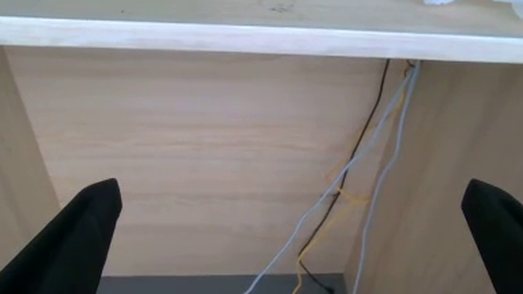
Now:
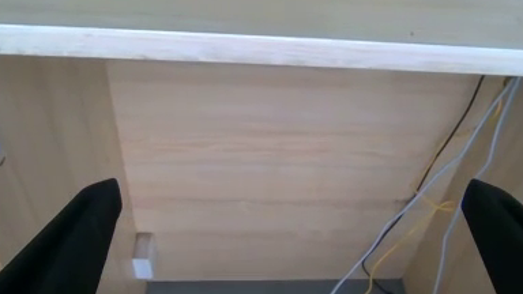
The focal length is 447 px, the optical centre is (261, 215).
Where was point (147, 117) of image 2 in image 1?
[57, 110]
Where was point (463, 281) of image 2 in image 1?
[384, 273]
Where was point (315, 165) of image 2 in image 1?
[234, 158]
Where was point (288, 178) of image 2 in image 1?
[209, 172]
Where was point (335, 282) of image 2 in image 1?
[274, 277]
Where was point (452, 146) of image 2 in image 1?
[369, 138]
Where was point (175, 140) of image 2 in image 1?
[89, 133]
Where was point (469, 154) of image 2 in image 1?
[386, 146]
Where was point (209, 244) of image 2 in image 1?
[141, 238]
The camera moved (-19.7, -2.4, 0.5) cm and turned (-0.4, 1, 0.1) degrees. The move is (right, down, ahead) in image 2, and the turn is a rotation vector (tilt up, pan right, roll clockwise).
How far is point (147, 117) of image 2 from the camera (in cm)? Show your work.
Same point in image 1: (57, 110)
Lens distortion: small
Without the rotation = (57, 110) rotated by (0.4, -1, -0.1) degrees = (47, 106)
Shift in x = 47 - 147 = -100 px
Pixels from centre = 47 - 261 = -214 px
Depth = (focal length × move right - pixels from centre × move ahead) / shift = (447 × (-19.7) - (-214) × 0.5) / (-100) = (-8805.9 - (-107)) / (-100) = -8698.9 / (-100) = 87.0 cm
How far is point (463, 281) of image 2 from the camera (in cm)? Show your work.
Same point in image 1: (384, 273)
Lens distortion: small
Without the rotation = (384, 273) rotated by (0.4, -1, -0.1) degrees = (376, 269)
Shift in x = 376 - 463 = -87 px
Pixels from centre = 376 - 261 = 115 px
Depth = (focal length × move right - pixels from centre × move ahead) / shift = (447 × (-19.7) - 115 × 0.5) / (-87) = (-8805.9 - 57.5) / (-87) = -8863.4 / (-87) = 101.9 cm
